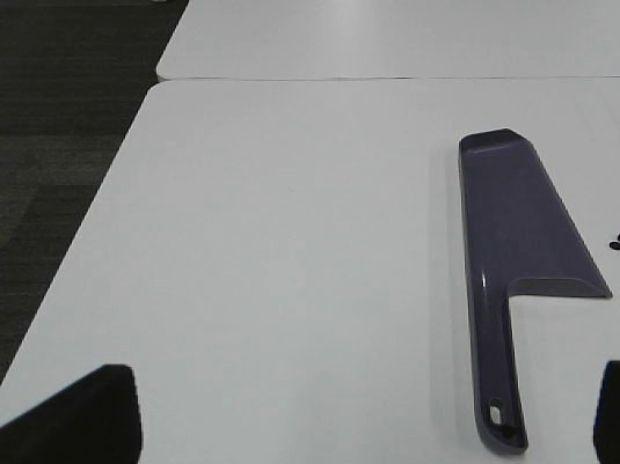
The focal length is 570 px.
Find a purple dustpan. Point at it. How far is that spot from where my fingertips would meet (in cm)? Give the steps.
Where the fingertips would meet: pixel (368, 402), depth ≈ 12.1 cm
Purple dustpan: pixel (522, 219), depth ≈ 50.6 cm
Ahead = object depth - fingertip depth = 50.6 - 12.1 = 38.5 cm
Right of the fingertips ≈ 13.6 cm
Down from the fingertips ≈ -6.1 cm
Total distance = √(ahead² + right² + down²) = √(38.5² + 13.6² + (-6.1)²) = 41.3 cm
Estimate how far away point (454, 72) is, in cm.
67.0
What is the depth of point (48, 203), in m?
1.607
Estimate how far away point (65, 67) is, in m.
2.068
